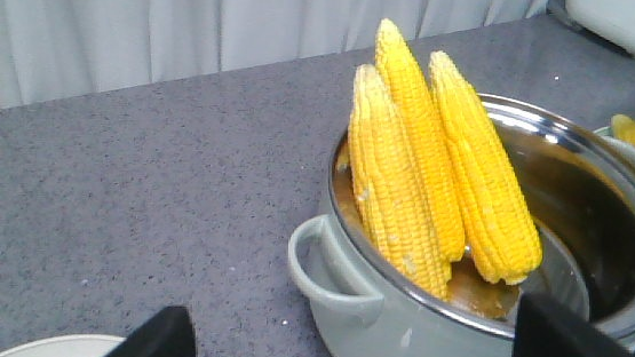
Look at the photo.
<question>From the gripper's fingertips, what is the position of the corn, in inches? Axes: x right, y down, z forward.</question>
<answer>(4.2, -0.1, 11.6)</answer>
